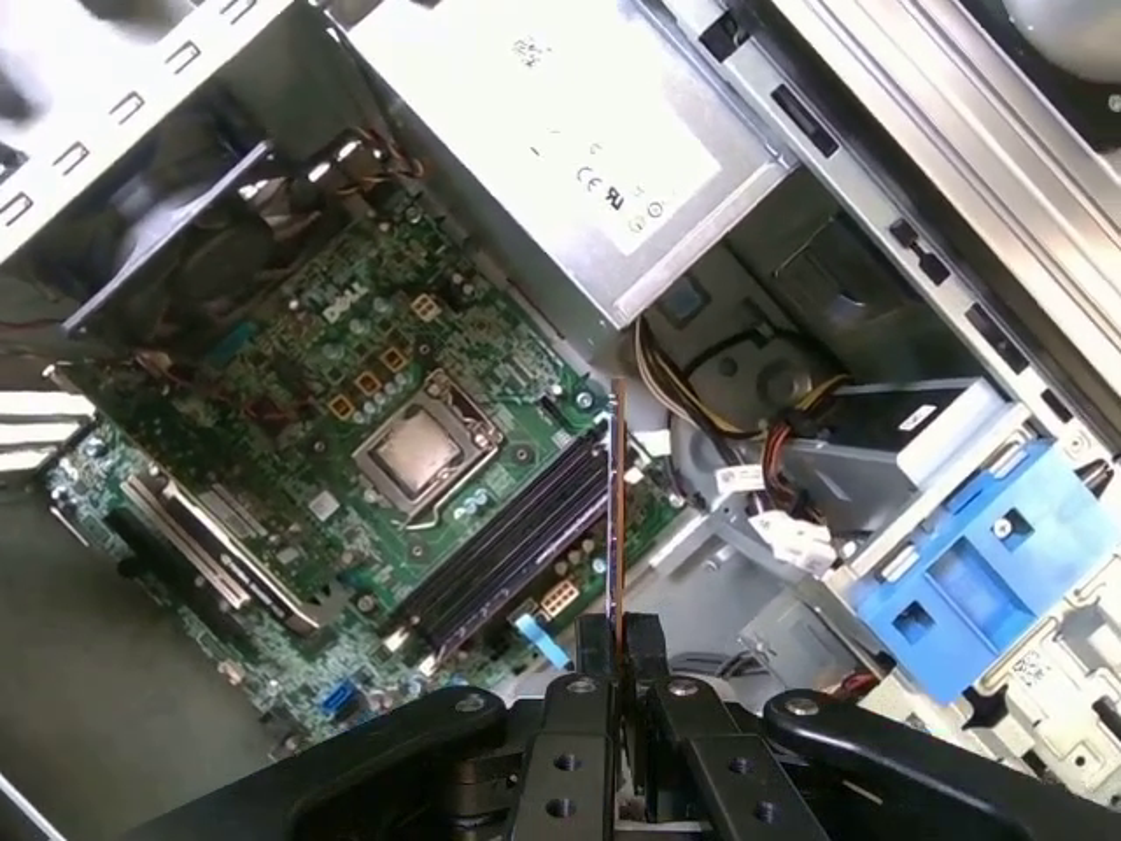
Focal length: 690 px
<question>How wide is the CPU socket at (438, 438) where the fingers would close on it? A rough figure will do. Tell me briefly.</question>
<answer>Width-wise, the CPU socket at (438, 438) comes in at 0.07 metres.</answer>
